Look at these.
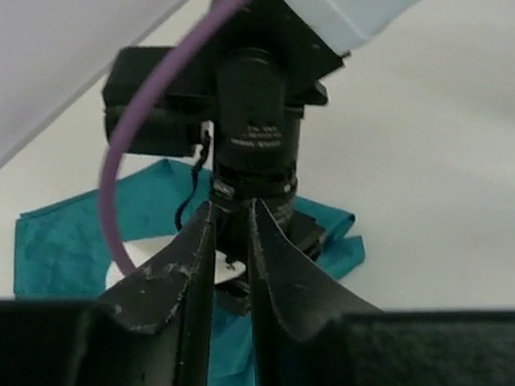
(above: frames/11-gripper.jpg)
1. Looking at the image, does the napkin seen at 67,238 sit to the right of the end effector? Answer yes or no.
No
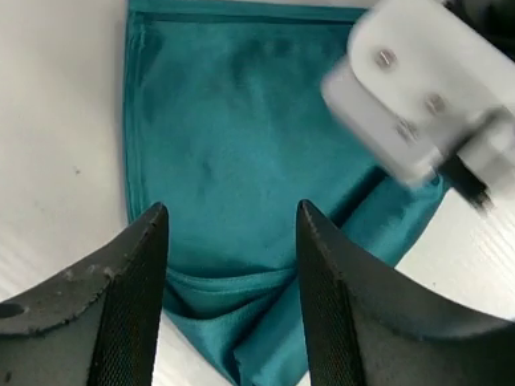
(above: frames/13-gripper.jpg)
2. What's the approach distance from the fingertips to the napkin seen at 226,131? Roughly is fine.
~10 cm
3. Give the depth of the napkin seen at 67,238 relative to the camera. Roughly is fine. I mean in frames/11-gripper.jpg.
~54 cm
